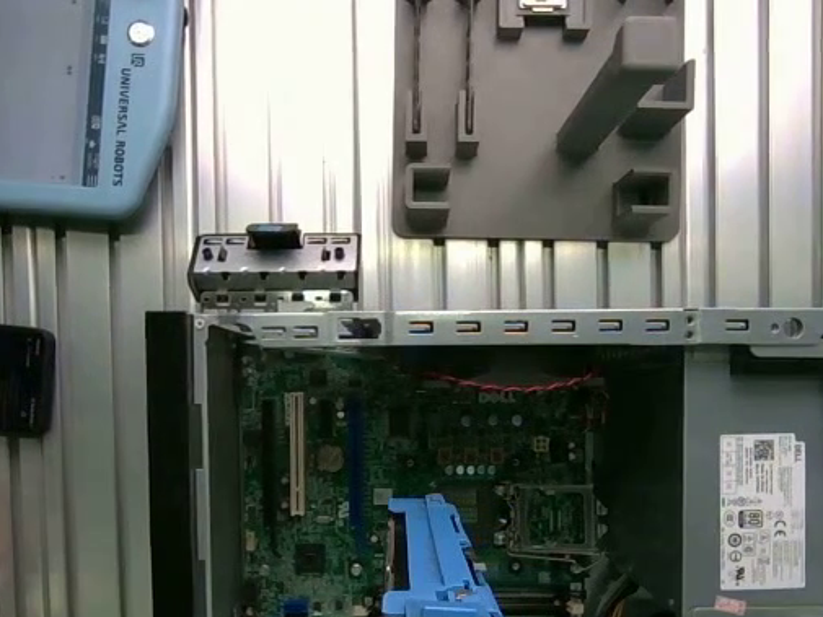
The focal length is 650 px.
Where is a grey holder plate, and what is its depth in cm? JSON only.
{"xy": [590, 90], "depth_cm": 37.8}
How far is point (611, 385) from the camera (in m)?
0.43
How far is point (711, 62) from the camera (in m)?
0.47
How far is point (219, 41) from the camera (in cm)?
46.7
